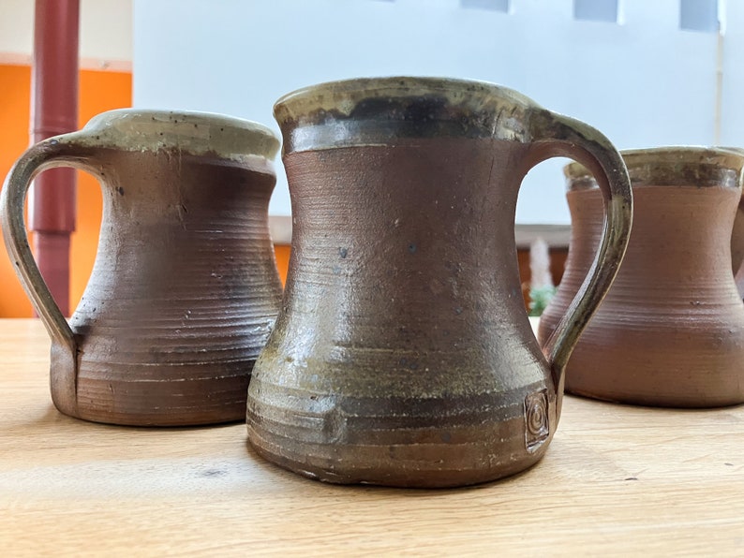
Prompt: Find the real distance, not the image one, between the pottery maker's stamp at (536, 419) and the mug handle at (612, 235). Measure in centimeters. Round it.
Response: 6 cm.

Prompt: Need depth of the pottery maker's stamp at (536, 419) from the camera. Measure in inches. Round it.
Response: 13 in.

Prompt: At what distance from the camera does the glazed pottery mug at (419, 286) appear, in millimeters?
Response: 319 mm.

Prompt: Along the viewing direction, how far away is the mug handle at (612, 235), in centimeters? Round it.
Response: 34 cm.

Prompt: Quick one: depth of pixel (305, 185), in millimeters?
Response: 337 mm.

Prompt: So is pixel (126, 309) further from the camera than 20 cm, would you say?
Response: Yep.

